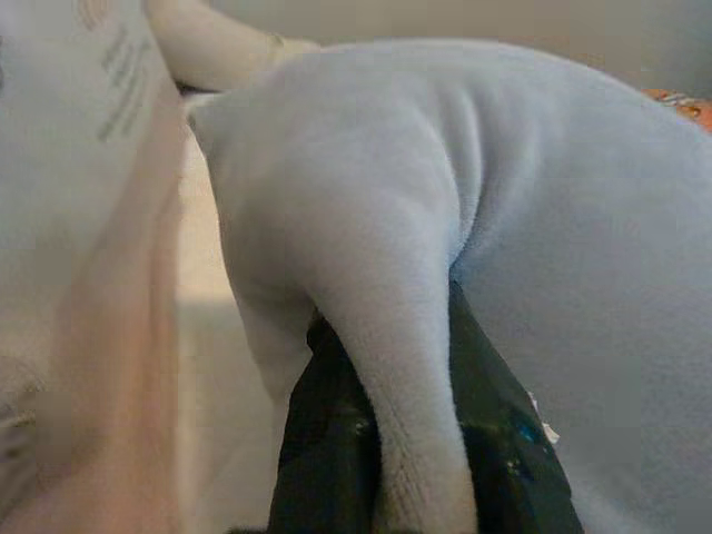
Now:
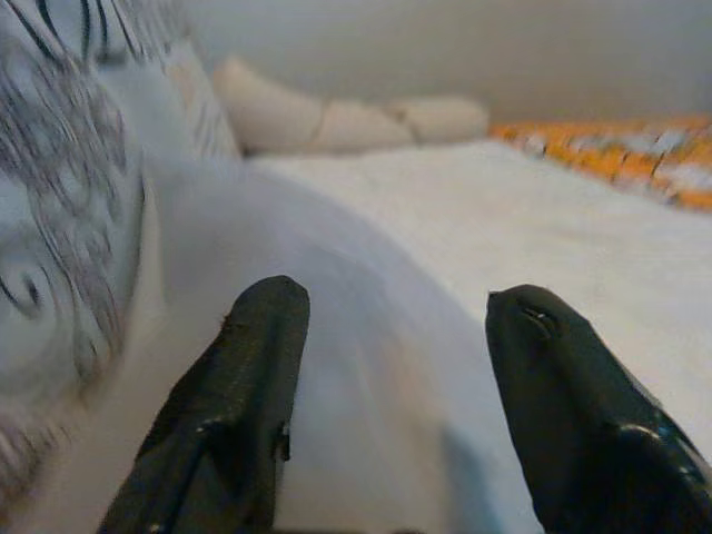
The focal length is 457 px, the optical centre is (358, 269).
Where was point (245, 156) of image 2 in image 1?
[182, 91]
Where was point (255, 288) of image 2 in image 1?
on the gripper
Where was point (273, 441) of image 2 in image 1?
on the gripper
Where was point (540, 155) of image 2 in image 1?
hidden
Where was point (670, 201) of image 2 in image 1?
hidden
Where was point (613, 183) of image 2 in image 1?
hidden
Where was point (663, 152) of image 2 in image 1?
hidden
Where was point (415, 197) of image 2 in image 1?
hidden
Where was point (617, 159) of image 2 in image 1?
hidden
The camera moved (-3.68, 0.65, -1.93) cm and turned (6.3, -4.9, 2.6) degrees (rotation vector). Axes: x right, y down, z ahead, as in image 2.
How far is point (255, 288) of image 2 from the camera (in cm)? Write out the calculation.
Match in image 1: it moves with the camera, so can't triangulate
Depth by eye ≈ 9.2 cm
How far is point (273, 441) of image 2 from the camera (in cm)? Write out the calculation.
Match in image 1: it moves with the camera, so can't triangulate
Depth by eye ≈ 6.7 cm
